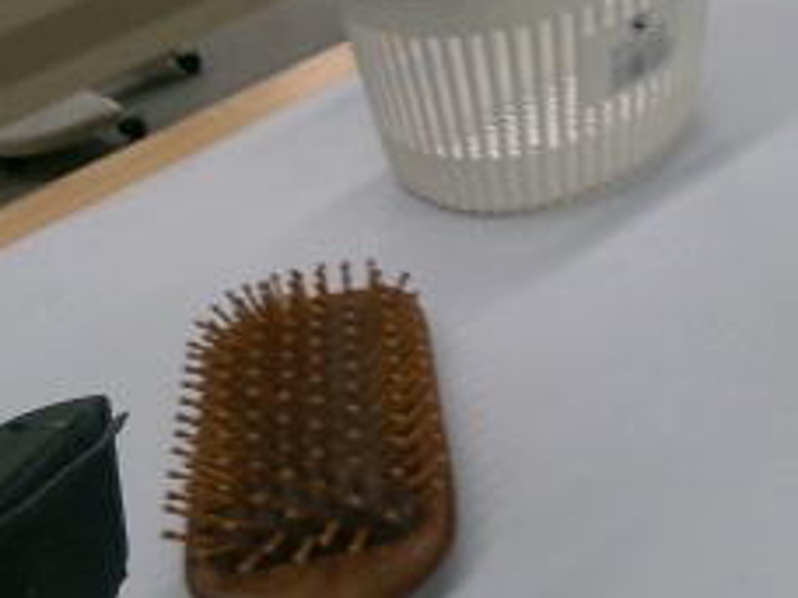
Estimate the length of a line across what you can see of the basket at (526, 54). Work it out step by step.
Physical size ≈ 13.7 cm
Opposite edges: (365, 85), (694, 85)
Size in the image = 694 - 365 = 329 px
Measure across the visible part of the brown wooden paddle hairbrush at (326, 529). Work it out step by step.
Physical size ≈ 7.9 cm
Opposite edges: (183, 529), (453, 529)
Size in the image = 453 - 183 = 270 px
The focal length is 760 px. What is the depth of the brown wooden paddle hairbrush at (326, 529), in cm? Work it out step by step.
Depth = focal length * physical size / size in the image = 760 * 7.9 / 270 = 22.2 cm
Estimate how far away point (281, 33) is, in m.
2.097
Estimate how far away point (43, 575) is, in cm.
7.4
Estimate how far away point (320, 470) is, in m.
0.221
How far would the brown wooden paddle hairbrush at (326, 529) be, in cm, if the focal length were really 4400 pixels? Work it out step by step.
Depth = focal length * physical size / size in the image = 4400 * 7.9 / 270 = 128.7 cm
